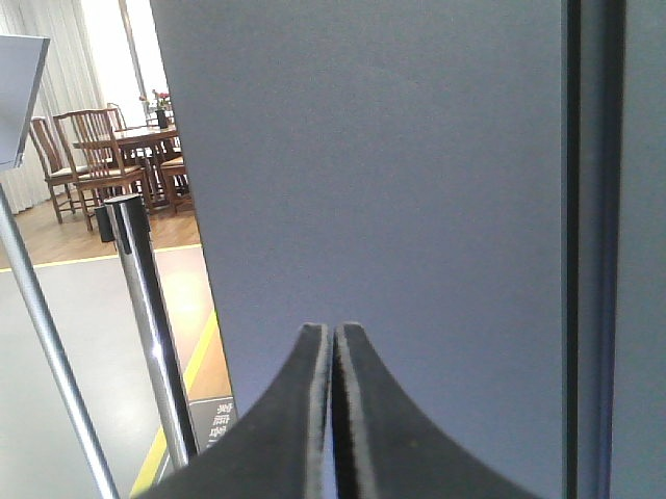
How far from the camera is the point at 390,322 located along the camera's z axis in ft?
1.778

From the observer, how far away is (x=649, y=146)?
499 mm

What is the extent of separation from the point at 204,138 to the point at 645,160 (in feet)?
1.392

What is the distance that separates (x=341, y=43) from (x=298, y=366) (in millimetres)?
422

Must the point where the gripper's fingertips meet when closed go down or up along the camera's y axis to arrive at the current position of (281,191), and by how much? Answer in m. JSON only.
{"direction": "up", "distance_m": 0.070}

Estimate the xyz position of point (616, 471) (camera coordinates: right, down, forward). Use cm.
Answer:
(32.4, 27.9, 60.2)

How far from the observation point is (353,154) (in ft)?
1.619

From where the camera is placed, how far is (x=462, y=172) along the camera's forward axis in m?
0.503

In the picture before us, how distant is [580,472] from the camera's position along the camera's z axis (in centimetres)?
59.9

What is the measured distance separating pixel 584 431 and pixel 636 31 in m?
0.425

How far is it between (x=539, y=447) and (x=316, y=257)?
341mm

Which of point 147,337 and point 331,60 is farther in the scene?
point 147,337

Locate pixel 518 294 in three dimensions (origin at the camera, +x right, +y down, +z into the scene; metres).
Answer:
(0.190, 0.065, 0.540)

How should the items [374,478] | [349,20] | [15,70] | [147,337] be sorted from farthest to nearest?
[147,337]
[15,70]
[349,20]
[374,478]

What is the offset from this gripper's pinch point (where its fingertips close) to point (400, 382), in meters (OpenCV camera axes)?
(0.068, 0.133, 0.440)

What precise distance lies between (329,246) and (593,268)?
0.273 m

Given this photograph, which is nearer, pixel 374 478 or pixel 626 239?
pixel 374 478

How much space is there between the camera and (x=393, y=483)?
6.0 cm

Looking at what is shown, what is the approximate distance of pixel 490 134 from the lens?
494 mm

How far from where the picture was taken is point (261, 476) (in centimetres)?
6.1

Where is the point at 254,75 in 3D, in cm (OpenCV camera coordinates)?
(-7.6, -14.5, 47.1)

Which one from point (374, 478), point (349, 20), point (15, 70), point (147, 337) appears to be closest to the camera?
point (374, 478)

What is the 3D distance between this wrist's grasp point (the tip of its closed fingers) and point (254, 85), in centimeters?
39.7

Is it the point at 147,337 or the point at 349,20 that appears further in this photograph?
the point at 147,337

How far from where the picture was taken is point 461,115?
1.604 feet

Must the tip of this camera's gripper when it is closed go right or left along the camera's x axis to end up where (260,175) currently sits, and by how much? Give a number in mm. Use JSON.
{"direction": "left", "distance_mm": 74}

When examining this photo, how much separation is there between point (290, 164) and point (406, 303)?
18.7 centimetres
